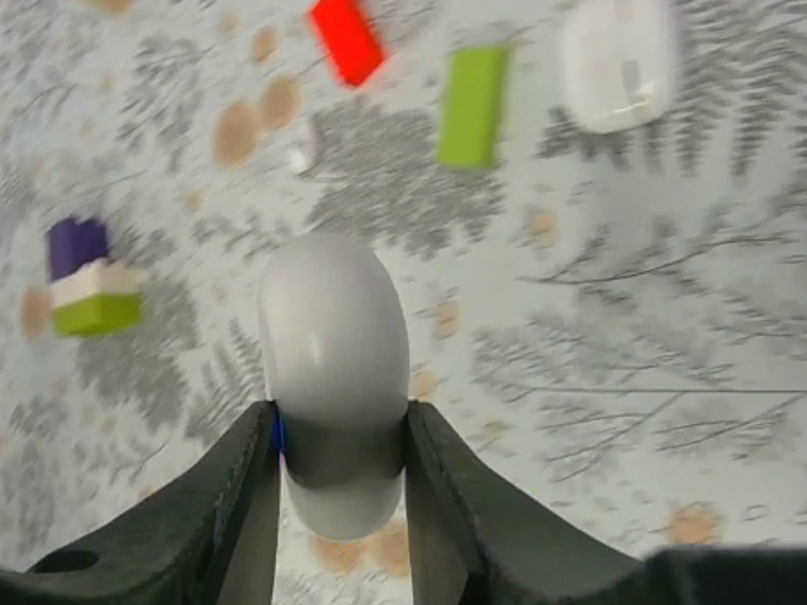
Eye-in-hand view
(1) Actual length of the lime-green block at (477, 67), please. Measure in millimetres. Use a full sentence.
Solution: Physically, the lime-green block at (477, 67) is about 50mm in length.
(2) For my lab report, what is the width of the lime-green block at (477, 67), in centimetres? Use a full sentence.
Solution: The span of the lime-green block at (477, 67) from edge to edge is 2.6cm.
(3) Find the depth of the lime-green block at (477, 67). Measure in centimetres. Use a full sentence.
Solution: The distance from the camera to the lime-green block at (477, 67) is 32.7cm.
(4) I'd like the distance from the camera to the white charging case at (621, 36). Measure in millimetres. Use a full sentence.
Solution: The z-distance from the camera to the white charging case at (621, 36) is 273mm.
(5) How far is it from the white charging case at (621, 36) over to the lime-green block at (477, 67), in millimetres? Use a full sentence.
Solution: The distance from the white charging case at (621, 36) to the lime-green block at (477, 67) is 69mm.
